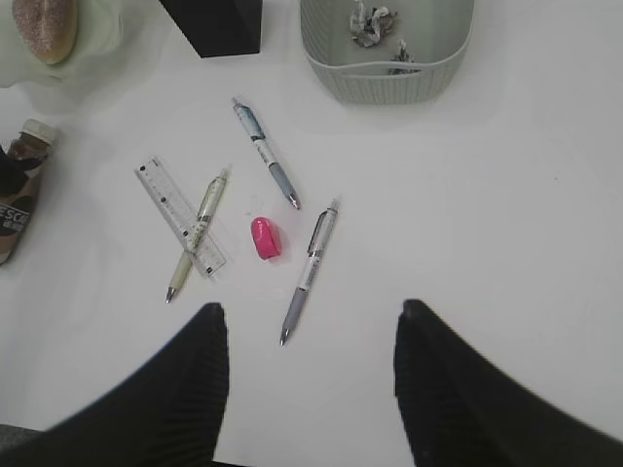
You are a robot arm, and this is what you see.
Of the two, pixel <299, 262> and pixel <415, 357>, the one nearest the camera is pixel <415, 357>.
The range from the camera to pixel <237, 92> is 0.54 m.
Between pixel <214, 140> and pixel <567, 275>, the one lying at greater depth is pixel <214, 140>.
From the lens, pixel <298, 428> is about 0.44 m away.
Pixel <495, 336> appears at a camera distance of 0.42 m.
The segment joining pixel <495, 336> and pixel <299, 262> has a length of 0.19 m.
